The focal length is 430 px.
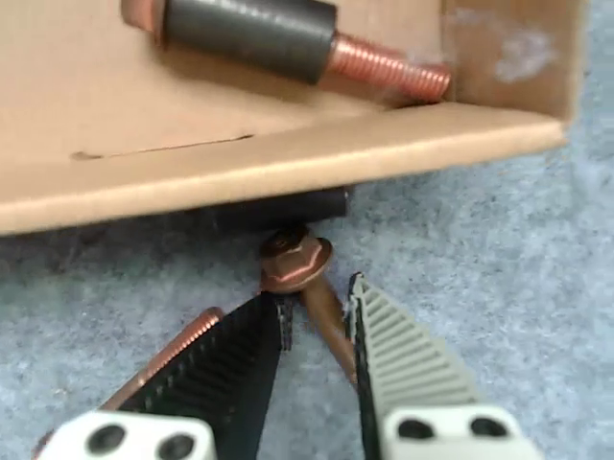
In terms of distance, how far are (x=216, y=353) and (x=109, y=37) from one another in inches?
3.16

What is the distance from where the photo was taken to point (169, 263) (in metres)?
0.125

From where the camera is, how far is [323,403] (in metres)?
0.141

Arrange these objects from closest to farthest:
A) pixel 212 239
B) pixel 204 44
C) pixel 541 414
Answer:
pixel 204 44 < pixel 212 239 < pixel 541 414

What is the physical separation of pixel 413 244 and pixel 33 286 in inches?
4.35

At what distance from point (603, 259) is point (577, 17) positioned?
0.093 m

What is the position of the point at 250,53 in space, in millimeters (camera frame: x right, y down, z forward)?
(-12, -39, 96)

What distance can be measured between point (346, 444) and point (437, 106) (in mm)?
112

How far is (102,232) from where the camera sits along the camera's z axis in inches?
4.76

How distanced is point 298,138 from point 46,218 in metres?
0.051

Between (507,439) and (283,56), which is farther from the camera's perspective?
(283,56)

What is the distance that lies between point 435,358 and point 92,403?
0.108 meters

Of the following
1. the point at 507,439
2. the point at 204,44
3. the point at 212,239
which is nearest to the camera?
the point at 507,439

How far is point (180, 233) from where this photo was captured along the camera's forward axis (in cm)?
12.2

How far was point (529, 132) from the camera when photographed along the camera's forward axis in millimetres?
69

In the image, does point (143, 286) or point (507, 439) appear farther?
point (143, 286)

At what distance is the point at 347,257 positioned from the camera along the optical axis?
12.7cm

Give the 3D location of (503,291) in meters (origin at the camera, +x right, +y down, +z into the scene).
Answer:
(0.060, 0.019, 0.133)

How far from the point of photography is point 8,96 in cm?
10.8

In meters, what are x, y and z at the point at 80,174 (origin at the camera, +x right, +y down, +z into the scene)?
(-0.045, -0.011, 0.086)

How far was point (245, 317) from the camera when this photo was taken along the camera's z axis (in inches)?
4.40

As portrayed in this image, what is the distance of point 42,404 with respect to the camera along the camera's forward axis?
0.444 feet

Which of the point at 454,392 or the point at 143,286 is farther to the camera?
the point at 143,286
